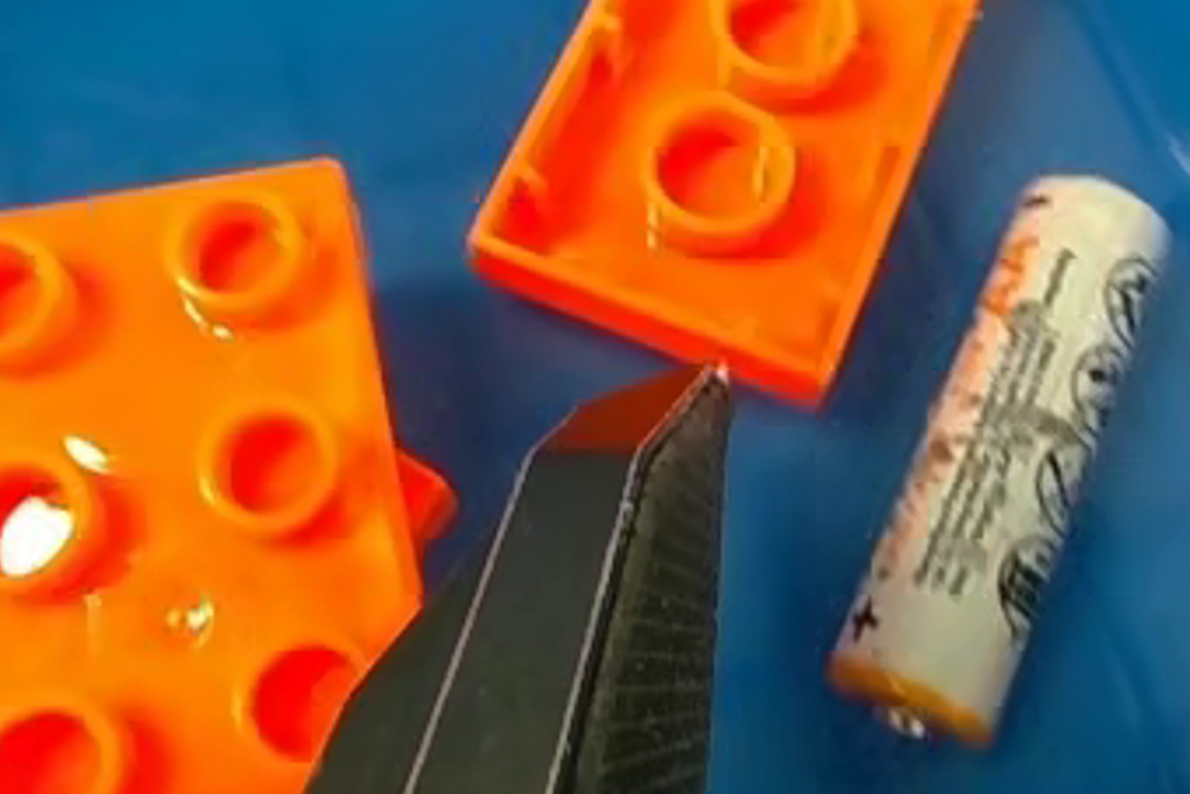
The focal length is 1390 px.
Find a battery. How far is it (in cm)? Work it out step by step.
Location: (999, 452)
Edges: (901, 727), (1101, 178)
Size in the image = sqrt((1101 - 901)^2 + (727 - 178)^2) = 584 px
Real size: about 5.1 cm
Depth = focal length * real size / size in the image = 1390 * 5.1 / 584 = 12.1 cm
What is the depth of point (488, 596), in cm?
7.3
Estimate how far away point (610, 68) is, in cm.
12.0
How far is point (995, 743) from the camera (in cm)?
11.5
